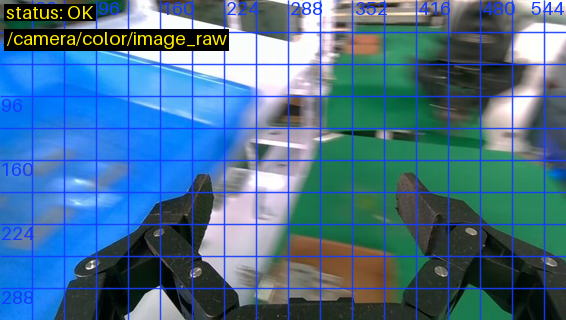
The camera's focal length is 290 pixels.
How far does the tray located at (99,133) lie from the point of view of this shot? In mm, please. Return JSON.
{"estimate_mm": 402}
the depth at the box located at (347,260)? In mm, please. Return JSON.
{"estimate_mm": 535}
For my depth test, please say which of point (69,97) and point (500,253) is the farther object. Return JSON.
{"estimate": "point (69,97)"}
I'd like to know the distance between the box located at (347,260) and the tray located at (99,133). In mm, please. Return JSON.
{"estimate_mm": 455}
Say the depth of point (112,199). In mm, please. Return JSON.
{"estimate_mm": 320}
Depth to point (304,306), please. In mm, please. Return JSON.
{"estimate_mm": 71}
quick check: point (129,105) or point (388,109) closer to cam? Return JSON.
{"estimate": "point (129,105)"}
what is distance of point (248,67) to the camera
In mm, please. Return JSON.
{"estimate_mm": 574}
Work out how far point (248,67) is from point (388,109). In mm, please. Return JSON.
{"estimate_mm": 925}
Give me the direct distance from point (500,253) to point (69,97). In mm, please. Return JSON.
{"estimate_mm": 552}
